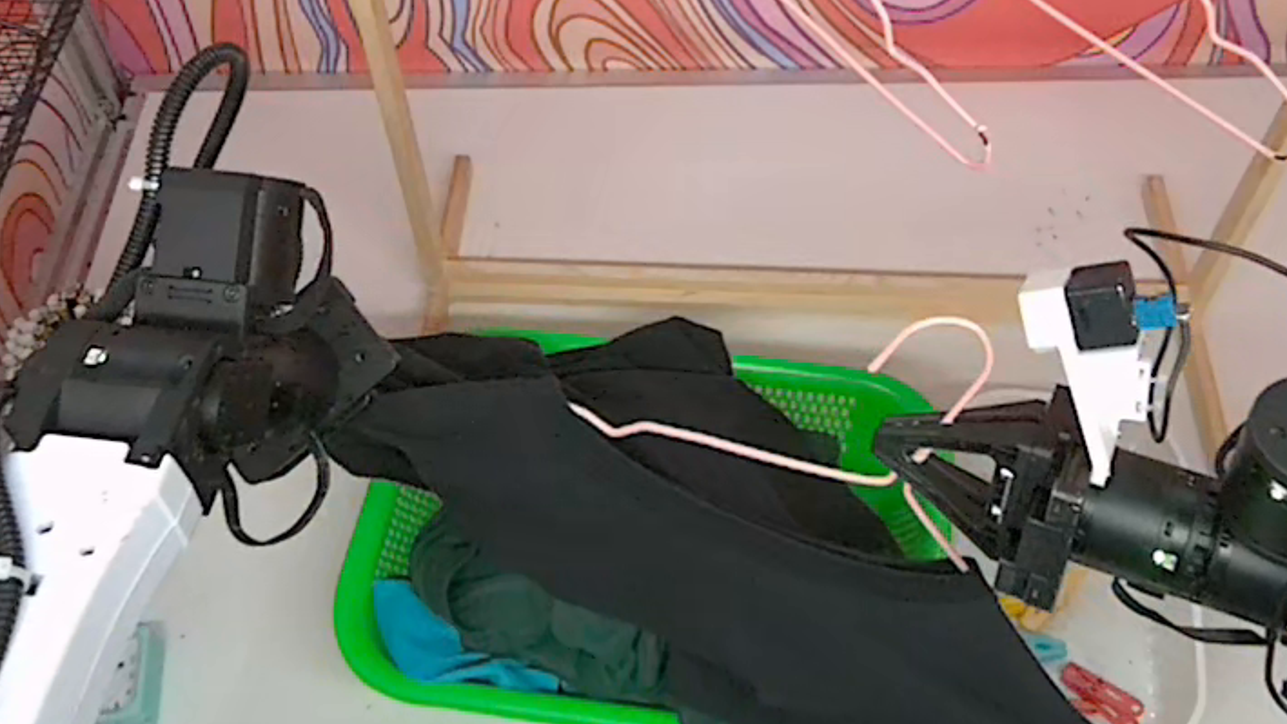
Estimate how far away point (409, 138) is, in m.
0.916
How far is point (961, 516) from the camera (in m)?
0.629
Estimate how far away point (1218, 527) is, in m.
0.576
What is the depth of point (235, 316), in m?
0.576
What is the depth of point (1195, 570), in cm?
57.6
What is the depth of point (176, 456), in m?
0.503
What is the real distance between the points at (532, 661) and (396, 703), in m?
0.083
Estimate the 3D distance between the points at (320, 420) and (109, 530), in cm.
20.9
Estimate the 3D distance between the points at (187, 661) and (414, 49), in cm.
57.6
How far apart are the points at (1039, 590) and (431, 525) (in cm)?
45.2
